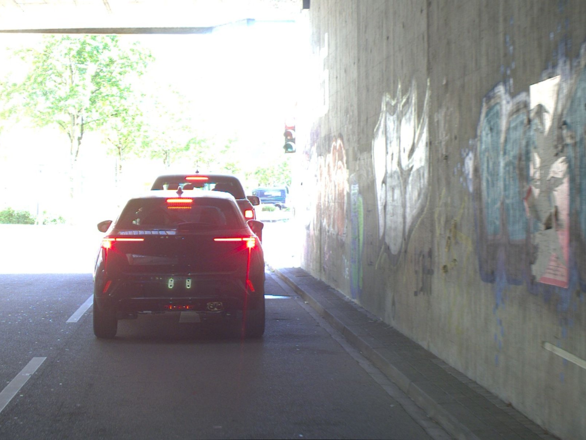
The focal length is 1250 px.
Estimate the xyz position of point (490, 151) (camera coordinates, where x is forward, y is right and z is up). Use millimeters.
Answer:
(9137, 1438, 494)

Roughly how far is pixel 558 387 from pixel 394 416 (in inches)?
63.9

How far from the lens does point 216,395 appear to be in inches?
379

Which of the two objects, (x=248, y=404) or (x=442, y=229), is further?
(x=442, y=229)

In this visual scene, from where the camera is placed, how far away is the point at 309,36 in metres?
23.8

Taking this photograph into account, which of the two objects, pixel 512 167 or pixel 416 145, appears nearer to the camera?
pixel 512 167

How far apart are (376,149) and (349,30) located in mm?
3039

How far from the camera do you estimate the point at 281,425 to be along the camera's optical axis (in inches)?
331

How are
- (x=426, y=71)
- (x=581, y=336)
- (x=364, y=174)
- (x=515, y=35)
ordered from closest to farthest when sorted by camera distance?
1. (x=581, y=336)
2. (x=515, y=35)
3. (x=426, y=71)
4. (x=364, y=174)

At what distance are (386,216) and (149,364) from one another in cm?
407

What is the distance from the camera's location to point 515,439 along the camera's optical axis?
24.7 ft

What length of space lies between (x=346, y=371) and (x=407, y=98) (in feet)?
10.6

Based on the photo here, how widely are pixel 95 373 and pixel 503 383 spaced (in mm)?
3704

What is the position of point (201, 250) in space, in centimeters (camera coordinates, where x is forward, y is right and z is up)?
(1273, -93, -30)

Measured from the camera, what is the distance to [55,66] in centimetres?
6213

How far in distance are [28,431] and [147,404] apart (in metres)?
1.22

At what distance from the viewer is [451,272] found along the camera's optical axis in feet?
34.8

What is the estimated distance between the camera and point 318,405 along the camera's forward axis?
29.8ft

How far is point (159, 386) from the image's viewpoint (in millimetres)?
10022

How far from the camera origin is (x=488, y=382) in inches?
364

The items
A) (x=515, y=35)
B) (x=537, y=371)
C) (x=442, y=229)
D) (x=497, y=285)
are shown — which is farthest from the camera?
(x=442, y=229)

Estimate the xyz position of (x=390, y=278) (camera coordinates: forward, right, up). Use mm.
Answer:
(13904, 1085, -642)

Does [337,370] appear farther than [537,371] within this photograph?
Yes
